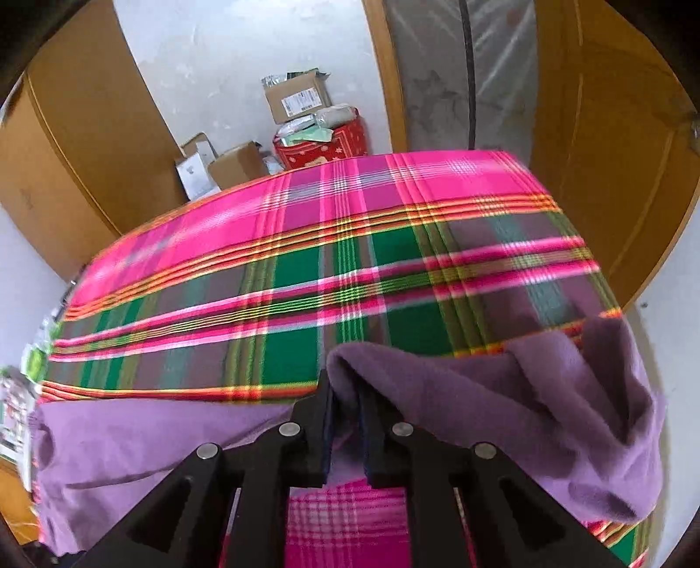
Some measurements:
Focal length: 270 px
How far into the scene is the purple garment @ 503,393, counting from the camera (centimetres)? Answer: 11.6 cm.
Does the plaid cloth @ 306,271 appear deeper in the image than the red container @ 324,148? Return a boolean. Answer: False
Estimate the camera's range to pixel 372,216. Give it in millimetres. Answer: 230 mm.
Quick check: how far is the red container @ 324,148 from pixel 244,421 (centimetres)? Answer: 84.3 cm.
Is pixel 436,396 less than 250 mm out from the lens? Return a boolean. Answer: True
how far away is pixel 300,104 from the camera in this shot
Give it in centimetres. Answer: 72.8 cm.
